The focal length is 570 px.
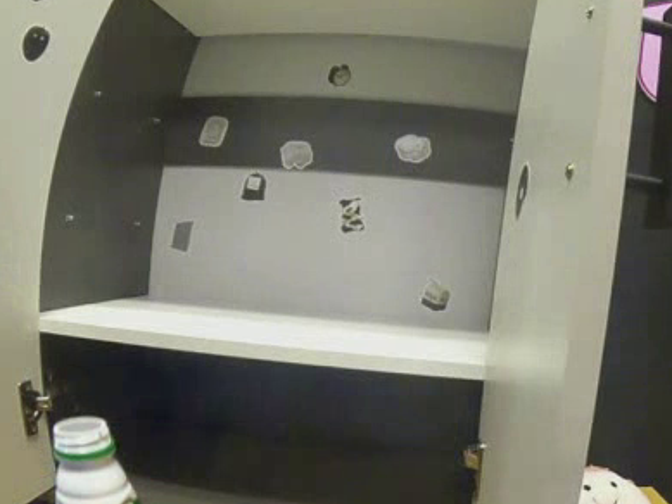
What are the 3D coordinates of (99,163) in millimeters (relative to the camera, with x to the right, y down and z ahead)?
(-307, -133, 650)

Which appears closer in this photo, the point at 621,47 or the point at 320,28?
the point at 621,47

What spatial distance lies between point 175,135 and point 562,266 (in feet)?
2.390

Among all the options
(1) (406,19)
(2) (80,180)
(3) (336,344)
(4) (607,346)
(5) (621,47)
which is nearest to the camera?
(5) (621,47)

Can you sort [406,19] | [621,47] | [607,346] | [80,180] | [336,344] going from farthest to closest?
1. [607,346]
2. [406,19]
3. [80,180]
4. [336,344]
5. [621,47]

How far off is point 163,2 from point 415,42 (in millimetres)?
385

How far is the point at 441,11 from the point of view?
0.691 metres

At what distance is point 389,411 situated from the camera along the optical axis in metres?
0.796

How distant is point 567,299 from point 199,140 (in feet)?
2.348

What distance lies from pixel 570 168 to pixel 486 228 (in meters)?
0.507

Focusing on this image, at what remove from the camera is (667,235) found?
891 mm

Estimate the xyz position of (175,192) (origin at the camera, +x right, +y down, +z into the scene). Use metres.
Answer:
(-0.250, -0.106, 0.820)

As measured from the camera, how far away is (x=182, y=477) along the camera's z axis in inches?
24.97

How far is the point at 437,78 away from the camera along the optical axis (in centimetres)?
77.6

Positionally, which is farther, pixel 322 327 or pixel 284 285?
pixel 284 285

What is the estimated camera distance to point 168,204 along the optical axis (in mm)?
820

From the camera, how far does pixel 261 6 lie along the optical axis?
2.375 ft

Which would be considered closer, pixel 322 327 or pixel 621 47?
pixel 621 47

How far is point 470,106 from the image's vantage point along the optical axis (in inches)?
30.10

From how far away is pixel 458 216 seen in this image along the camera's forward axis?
2.467 ft

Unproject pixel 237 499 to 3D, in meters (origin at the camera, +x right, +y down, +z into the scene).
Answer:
(-0.137, 0.314, 0.590)

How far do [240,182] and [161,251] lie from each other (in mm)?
164

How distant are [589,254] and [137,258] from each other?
69.8 cm
